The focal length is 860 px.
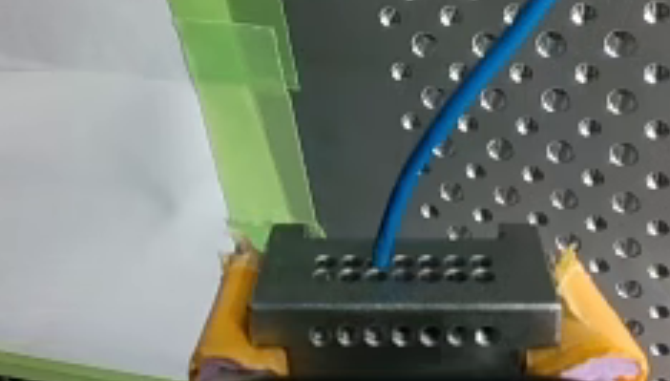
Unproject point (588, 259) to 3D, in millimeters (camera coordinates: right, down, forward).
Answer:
(91, 25, 305)

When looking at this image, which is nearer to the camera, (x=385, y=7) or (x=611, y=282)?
(x=385, y=7)

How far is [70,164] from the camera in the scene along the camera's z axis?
38.7 cm

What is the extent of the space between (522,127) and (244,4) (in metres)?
0.101

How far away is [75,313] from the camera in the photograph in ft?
1.526

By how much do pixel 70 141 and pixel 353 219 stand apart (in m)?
0.131

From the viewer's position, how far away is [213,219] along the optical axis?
36.8 centimetres

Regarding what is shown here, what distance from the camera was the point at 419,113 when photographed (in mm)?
291

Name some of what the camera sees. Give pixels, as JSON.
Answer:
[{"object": "blue cable", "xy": [519, 24]}]

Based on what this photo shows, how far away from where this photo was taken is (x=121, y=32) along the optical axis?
0.323 metres

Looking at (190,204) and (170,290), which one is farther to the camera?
(170,290)

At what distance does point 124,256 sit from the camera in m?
0.412

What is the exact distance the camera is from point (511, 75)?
26.8cm

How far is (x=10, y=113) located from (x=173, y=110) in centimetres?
9.2

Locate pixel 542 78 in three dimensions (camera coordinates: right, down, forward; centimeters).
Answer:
(6.5, -3.5, 26.4)

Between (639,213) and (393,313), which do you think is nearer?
(393,313)

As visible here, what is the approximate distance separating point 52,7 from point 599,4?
202mm

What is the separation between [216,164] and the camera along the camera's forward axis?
1.129ft
